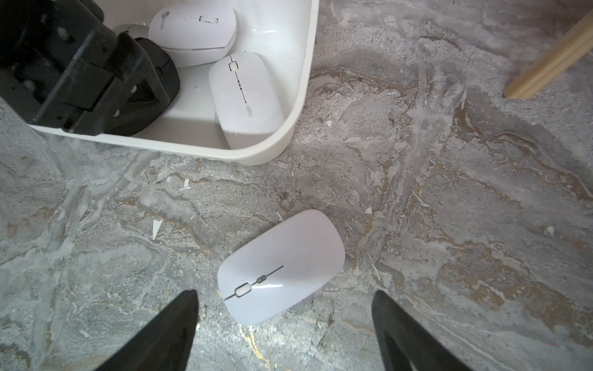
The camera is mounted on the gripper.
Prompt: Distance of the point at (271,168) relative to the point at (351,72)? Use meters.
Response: 0.123

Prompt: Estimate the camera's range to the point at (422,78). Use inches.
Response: 8.1

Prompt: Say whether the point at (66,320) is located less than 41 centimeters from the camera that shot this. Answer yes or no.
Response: Yes

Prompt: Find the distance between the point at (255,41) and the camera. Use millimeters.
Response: 231

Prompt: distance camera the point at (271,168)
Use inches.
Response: 8.1

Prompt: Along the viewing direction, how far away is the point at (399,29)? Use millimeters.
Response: 216

